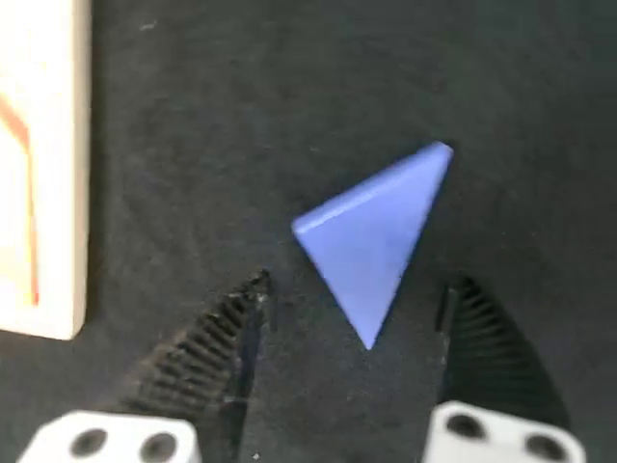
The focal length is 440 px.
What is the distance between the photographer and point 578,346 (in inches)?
5.93

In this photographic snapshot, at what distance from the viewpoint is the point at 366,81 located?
0.386 ft

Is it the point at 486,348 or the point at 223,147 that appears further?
the point at 223,147

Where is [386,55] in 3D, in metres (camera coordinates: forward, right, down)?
(0.115, 0.022, -0.044)

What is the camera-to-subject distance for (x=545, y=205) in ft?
0.431

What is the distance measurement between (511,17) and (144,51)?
0.095 m

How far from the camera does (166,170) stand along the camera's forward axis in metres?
0.126

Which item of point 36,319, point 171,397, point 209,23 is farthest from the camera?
point 36,319

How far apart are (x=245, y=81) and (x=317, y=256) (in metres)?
0.054

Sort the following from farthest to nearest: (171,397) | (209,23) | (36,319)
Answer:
(36,319) > (209,23) > (171,397)

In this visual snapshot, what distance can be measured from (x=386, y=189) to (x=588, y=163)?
0.059 metres

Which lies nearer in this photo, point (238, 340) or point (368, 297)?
point (238, 340)

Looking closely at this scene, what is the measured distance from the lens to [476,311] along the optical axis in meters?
0.105

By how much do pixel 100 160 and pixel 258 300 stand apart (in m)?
0.060

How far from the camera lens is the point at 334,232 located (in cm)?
12.9

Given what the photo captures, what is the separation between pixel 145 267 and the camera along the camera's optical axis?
0.137m

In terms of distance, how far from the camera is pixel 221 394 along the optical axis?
88 millimetres

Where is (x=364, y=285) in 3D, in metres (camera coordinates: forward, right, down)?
(0.136, 0.019, 0.019)

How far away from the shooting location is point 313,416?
16.0 cm

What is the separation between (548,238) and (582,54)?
0.053 meters

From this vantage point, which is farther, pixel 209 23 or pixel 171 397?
pixel 209 23

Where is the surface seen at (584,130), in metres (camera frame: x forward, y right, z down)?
(0.123, 0.079, -0.026)
